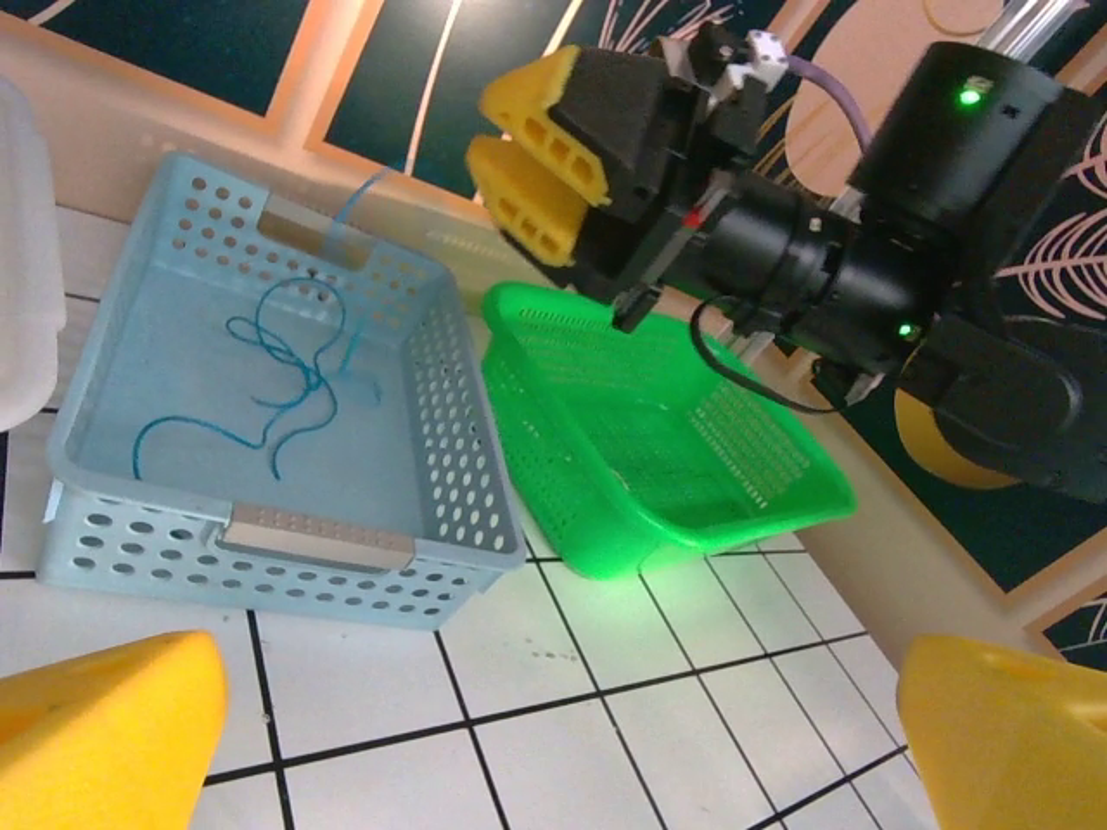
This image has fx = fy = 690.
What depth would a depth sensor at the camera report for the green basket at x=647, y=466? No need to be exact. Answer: 26 in
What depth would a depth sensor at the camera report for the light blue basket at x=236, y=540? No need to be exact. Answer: 11 in
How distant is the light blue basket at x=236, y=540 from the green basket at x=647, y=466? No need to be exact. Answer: 18 in
